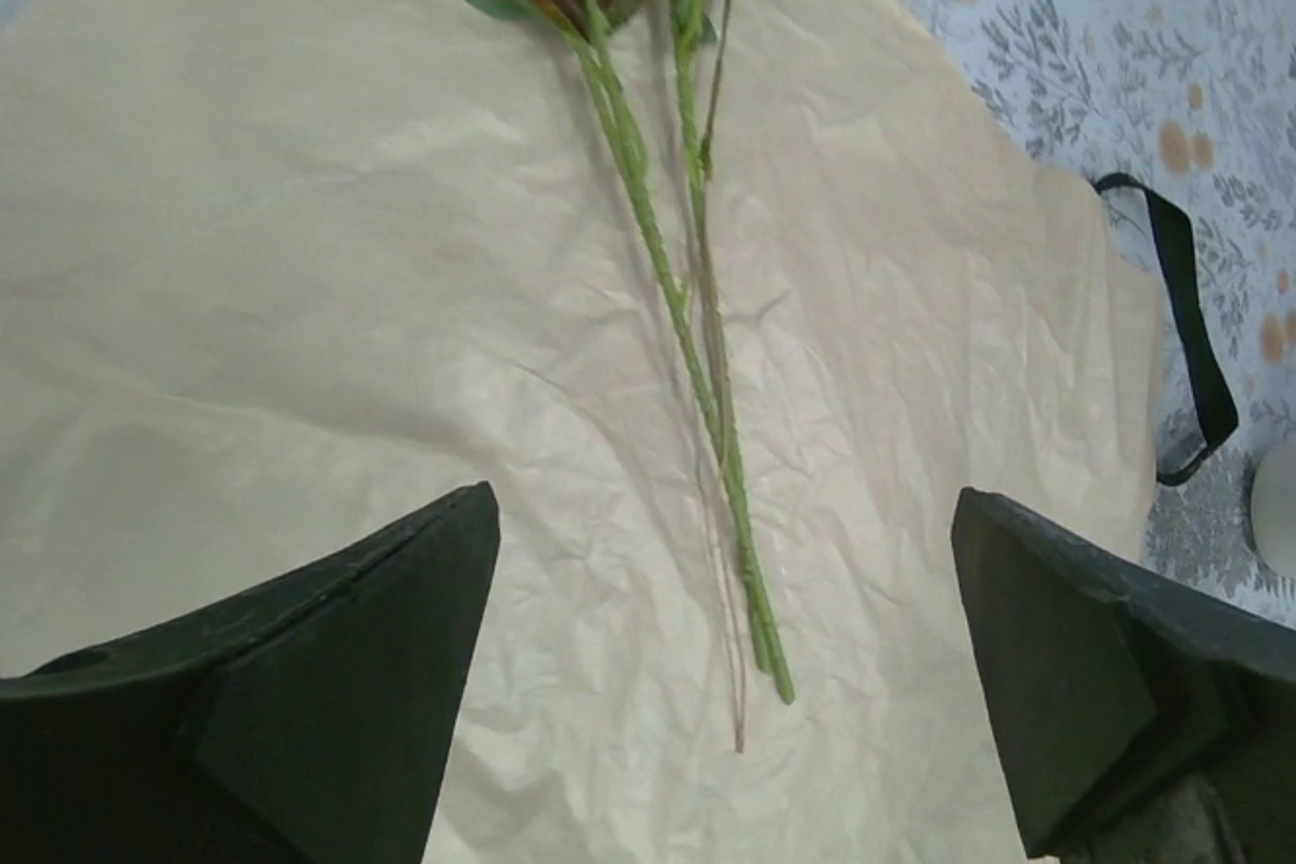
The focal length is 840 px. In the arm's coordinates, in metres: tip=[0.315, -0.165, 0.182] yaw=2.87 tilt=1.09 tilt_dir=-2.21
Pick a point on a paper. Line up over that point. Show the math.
Paper: at (283, 300)
Going straight down, the gripper lands at: (454, 500)
Offset right in the image ≈ -0.055 m
Offset up in the image ≈ 0.061 m
Image right, in the arm's axes = (cos(yaw), sin(yaw)) = (cos(2.87), sin(2.87)) = (-0.963, 0.268)
Image up, in the arm's axes = (-sin(yaw), cos(yaw)) = (-0.268, -0.963)
Move = offset right · image right + offset up · image up = -0.055 · (-0.963, 0.268) + 0.061 · (-0.268, -0.963) = (0.037, -0.073) m
Goal = tip + move = (0.315, -0.165) + (0.037, -0.073) = (0.352, -0.238) m
Distance to move = √(0.037² + (-0.073)²) = 0.082 m
Lined up before moving (within 0.02 m)? 0.082 ≥ 0.02, so no
